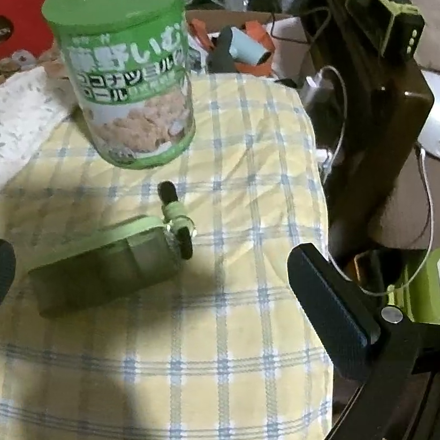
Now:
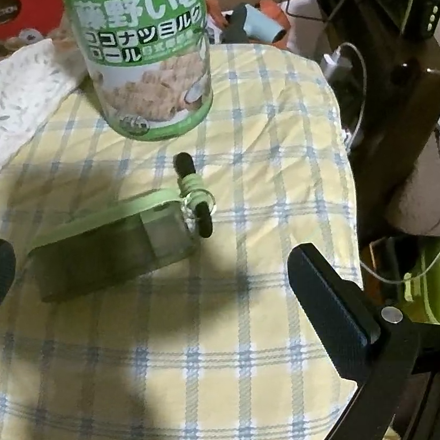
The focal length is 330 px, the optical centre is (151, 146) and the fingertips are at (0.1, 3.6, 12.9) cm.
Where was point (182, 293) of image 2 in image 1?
[166, 309]
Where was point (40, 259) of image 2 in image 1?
[38, 279]
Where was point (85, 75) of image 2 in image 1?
[76, 106]
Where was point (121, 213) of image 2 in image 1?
[111, 238]
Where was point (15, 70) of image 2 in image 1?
[10, 98]
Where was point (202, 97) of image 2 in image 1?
[184, 129]
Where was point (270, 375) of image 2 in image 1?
[246, 381]
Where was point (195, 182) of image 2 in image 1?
[177, 208]
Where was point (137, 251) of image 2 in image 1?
[125, 272]
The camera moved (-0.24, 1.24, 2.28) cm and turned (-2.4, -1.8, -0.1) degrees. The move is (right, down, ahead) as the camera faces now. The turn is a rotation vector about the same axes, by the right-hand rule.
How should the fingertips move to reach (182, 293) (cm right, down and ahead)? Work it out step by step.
Same point in image 1: (166, 309)
Lens distortion: too large to triangulate
Estimated depth: about 18.5 cm
Right of the camera: about 1.9 cm
Down from the camera: about 8.9 cm
Offset = (right, down, depth) - fingertips = (1.9, 8.9, 18.5) - (0.1, 3.6, 12.9) = (1.8, 5.3, 5.6) cm
Would closing now pinch that exact spot? no
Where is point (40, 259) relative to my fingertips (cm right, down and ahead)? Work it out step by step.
Same point in image 1: (38, 279)
Lens distortion: too large to triangulate
Estimated depth: about 19.1 cm
Right of the camera: about -7.0 cm
Down from the camera: about 7.1 cm
Offset = (right, down, depth) - fingertips = (-7.0, 7.1, 19.1) - (0.1, 3.6, 12.9) = (-7.1, 3.5, 6.2) cm
Would closing now pinch that exact spot? no
